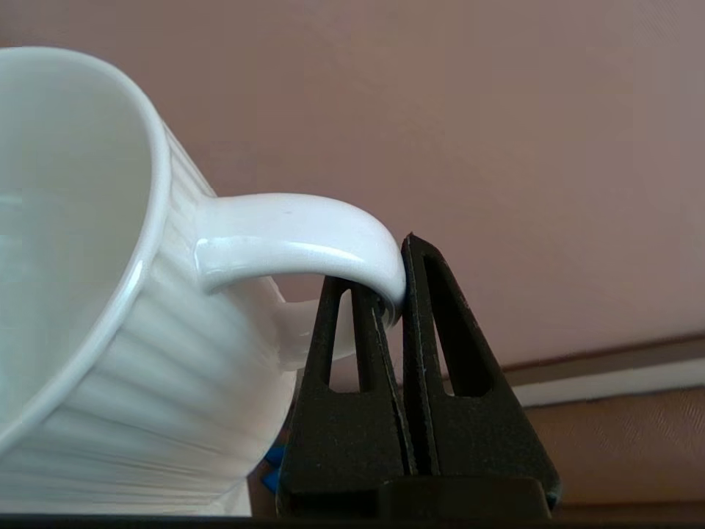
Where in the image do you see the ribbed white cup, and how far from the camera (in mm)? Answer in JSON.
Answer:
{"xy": [29, 294], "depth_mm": 127}

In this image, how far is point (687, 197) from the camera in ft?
0.860

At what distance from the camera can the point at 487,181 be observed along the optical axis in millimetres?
278

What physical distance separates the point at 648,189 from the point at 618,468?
306 mm

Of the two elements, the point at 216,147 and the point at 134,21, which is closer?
the point at 134,21

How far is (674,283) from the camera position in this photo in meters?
0.325

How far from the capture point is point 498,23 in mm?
202

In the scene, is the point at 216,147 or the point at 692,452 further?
the point at 692,452

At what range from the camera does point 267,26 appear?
0.723ft

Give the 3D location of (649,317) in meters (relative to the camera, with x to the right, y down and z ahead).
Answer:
(0.231, 0.041, 0.365)

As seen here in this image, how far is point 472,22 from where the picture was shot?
20.4 centimetres

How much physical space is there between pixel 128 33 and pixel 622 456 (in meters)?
0.510

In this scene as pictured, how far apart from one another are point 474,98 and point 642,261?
0.173 meters

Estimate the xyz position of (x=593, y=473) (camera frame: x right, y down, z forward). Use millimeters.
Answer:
(235, 204, 457)

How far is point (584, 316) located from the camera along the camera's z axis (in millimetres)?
377

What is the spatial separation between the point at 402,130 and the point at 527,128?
0.214 feet

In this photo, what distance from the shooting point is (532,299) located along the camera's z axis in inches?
14.55

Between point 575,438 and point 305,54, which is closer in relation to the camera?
point 305,54
